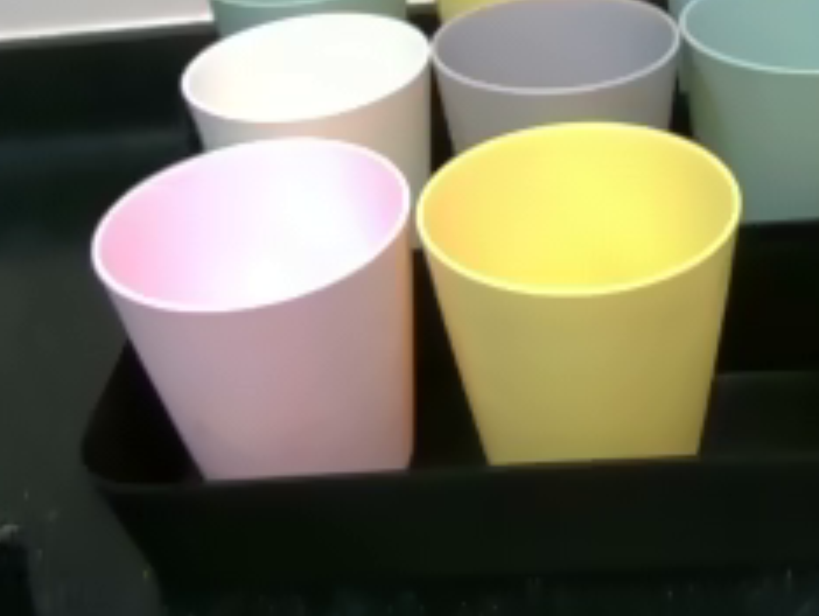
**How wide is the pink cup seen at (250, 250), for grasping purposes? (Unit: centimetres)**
6.5

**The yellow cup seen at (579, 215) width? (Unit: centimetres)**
6.3

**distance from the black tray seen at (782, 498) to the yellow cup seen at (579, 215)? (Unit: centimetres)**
8.7

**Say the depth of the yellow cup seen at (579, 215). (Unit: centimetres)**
29.7

